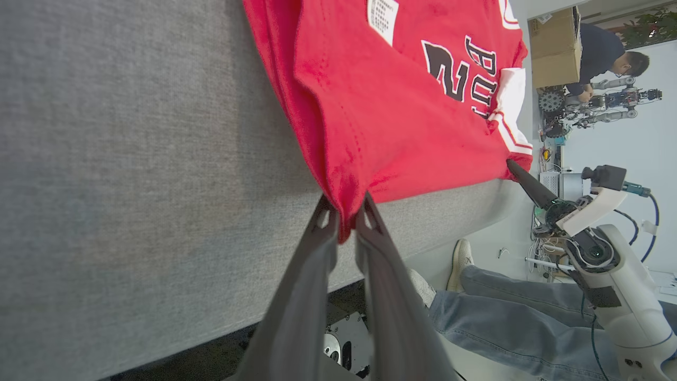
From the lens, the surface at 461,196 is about 0.287 m away.
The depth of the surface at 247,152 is 0.114 m.
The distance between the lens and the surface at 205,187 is 0.104 m.
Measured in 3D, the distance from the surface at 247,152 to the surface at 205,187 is 0.023 m.
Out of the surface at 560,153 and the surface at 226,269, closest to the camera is the surface at 226,269.
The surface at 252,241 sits 0.124 m from the camera.
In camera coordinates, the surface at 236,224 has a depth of 0.117 m.
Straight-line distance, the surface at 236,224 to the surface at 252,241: 0.013 m.
